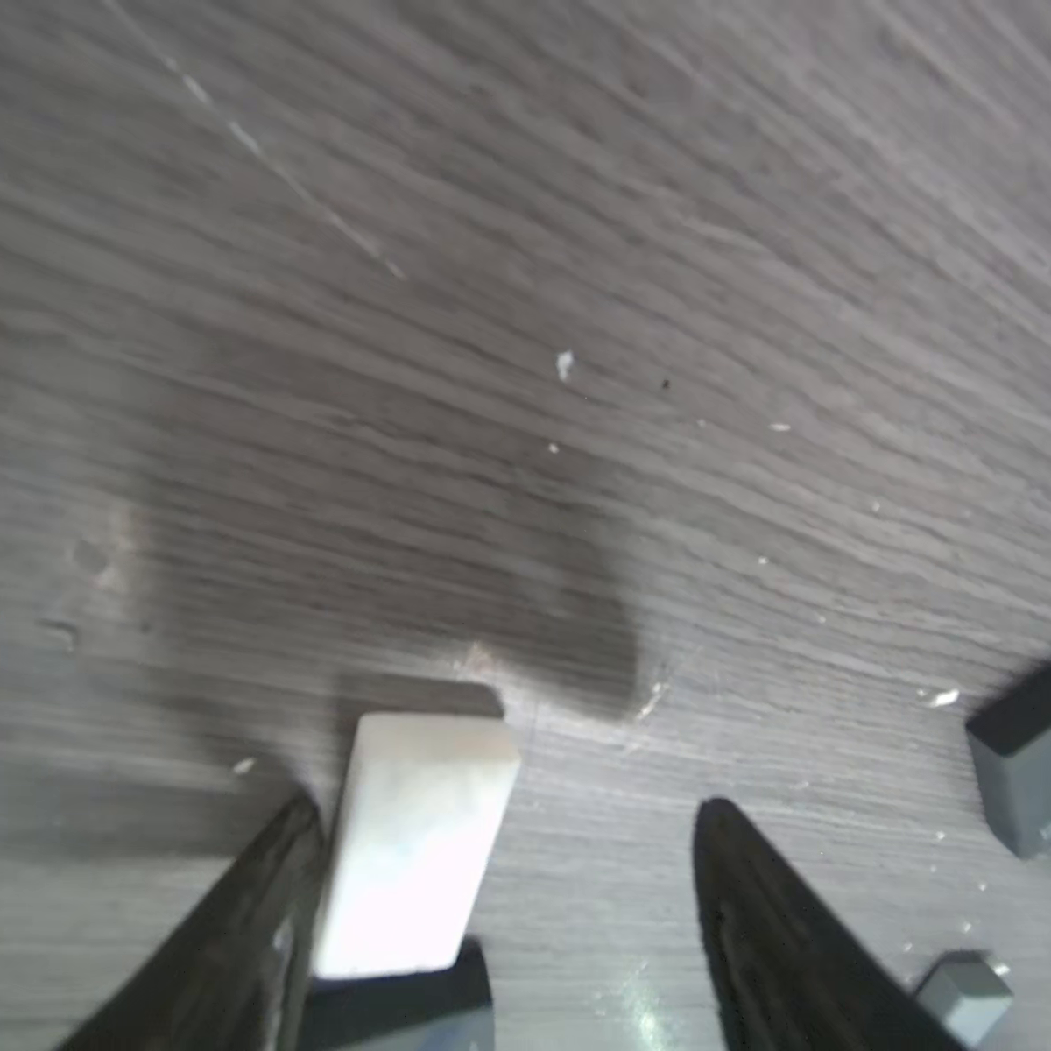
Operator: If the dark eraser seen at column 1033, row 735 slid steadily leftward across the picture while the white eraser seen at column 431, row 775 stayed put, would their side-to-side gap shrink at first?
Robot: yes
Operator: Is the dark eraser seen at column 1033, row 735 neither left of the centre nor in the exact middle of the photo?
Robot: yes
